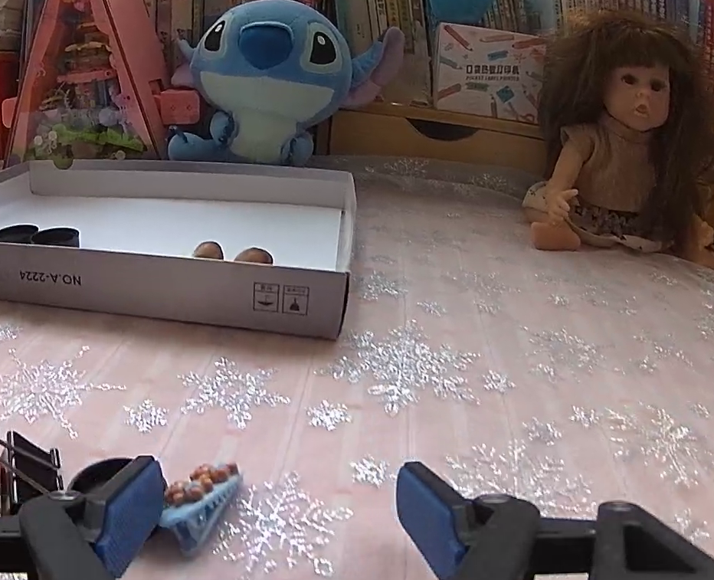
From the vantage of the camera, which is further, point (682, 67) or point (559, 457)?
point (682, 67)

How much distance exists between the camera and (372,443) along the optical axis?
20.9cm

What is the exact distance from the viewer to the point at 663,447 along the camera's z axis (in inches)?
8.67

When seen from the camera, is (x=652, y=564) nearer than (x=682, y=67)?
Yes

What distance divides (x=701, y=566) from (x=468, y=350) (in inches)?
8.52

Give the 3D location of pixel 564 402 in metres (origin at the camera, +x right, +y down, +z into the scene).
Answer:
(0.097, 0.050, 0.248)

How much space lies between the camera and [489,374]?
0.869 ft

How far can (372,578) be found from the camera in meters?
0.15

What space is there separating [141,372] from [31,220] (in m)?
0.25

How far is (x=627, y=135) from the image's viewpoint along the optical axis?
476mm

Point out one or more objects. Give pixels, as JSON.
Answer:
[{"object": "black binder clip", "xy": [34, 462]}]

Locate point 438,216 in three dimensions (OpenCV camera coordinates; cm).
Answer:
(7.1, -6.4, 49.2)

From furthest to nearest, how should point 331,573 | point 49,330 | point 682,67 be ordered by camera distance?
point 682,67
point 49,330
point 331,573

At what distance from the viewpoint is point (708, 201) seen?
52.2 centimetres

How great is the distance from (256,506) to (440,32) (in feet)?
1.73

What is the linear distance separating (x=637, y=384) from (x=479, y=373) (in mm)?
89

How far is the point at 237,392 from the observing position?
9.01 inches

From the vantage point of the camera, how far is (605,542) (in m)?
0.07
